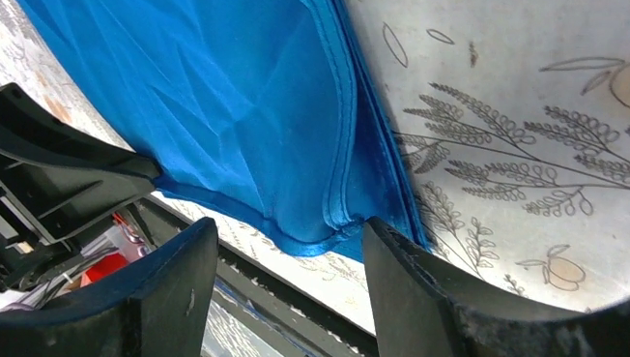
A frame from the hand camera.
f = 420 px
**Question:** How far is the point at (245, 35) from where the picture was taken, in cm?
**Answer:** 14.8 cm.

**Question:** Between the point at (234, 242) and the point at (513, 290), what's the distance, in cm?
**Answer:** 21.0 cm.

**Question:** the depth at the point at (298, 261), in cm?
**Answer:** 25.1 cm.

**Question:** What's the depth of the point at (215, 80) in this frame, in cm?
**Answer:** 17.8 cm.

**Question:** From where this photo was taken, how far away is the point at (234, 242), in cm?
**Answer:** 31.1 cm.

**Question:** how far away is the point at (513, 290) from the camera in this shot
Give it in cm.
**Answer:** 14.3 cm.

